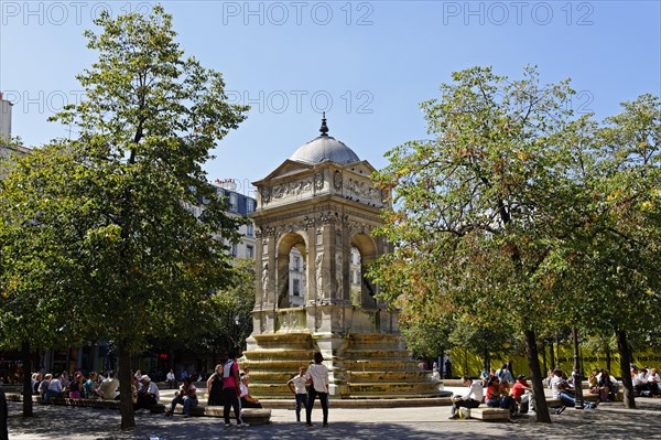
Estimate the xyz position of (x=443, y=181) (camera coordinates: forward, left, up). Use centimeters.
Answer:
(1580, -258, 88)

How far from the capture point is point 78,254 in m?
14.1

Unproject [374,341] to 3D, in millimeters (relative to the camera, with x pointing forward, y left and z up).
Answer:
(24188, -1522, -4240)

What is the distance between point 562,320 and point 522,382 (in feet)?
12.7

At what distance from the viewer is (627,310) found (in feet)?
46.8

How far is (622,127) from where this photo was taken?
21500mm

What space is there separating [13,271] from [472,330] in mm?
35814

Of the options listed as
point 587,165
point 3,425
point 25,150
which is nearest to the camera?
point 3,425

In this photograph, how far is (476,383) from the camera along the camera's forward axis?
1675cm

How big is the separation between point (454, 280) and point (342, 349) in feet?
30.5

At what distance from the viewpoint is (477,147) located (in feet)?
49.5

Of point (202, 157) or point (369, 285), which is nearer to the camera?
point (202, 157)

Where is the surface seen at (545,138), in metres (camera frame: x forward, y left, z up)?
(15.29, -4.76, 1.80)

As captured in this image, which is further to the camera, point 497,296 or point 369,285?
point 369,285

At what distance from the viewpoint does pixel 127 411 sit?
14.9 m

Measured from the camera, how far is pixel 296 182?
25.7 m

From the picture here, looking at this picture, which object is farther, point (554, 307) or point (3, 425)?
point (554, 307)

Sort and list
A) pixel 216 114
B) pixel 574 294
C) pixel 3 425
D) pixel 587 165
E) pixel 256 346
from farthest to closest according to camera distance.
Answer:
1. pixel 256 346
2. pixel 587 165
3. pixel 216 114
4. pixel 574 294
5. pixel 3 425

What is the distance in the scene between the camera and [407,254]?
1586 centimetres

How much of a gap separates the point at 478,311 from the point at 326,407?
3879mm

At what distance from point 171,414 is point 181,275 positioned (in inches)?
204

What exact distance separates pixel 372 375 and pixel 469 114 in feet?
32.4

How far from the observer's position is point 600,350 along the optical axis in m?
42.9
